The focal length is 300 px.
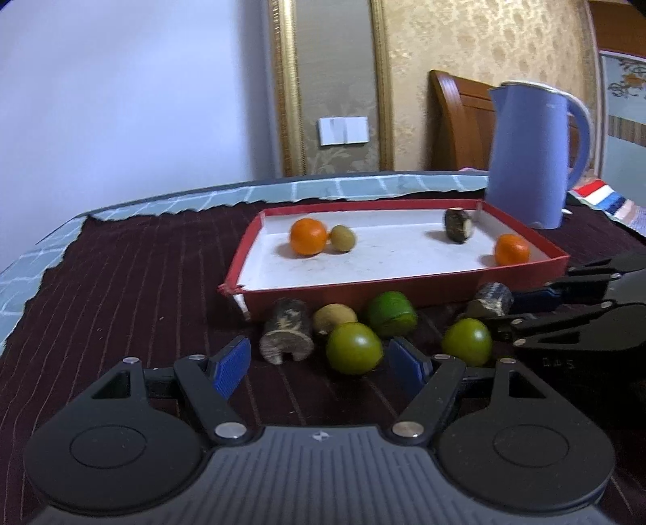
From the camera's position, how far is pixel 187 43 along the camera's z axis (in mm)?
690

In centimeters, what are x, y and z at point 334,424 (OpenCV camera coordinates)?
(0.7, 8.6, 15.1)

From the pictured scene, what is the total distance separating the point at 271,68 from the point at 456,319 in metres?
0.876

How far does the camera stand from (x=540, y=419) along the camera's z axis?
0.052 meters

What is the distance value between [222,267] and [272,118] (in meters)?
0.722

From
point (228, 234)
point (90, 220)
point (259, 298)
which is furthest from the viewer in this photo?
point (90, 220)

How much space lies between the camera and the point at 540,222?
1.244ft

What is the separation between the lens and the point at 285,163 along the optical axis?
2.899 ft

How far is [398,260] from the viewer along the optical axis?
309mm

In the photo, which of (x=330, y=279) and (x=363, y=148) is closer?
(x=330, y=279)

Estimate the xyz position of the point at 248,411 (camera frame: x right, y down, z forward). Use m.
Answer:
(-0.043, 0.086, 0.164)

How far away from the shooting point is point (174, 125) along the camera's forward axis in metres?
0.802

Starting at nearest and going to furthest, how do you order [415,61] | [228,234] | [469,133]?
[228,234], [415,61], [469,133]

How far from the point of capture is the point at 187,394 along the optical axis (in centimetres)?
7.4

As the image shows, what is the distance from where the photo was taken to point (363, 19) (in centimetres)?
75.7

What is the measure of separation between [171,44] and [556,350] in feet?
3.622

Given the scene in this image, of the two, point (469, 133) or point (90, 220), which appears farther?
point (469, 133)

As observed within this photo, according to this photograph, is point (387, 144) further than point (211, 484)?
Yes

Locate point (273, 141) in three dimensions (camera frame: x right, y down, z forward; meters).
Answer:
(-0.153, -0.409, 0.909)

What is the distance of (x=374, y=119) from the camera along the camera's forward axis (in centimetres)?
93.4

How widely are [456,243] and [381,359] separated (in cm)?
21.0

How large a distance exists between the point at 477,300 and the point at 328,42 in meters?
0.938

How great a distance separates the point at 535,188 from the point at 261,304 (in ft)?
1.394
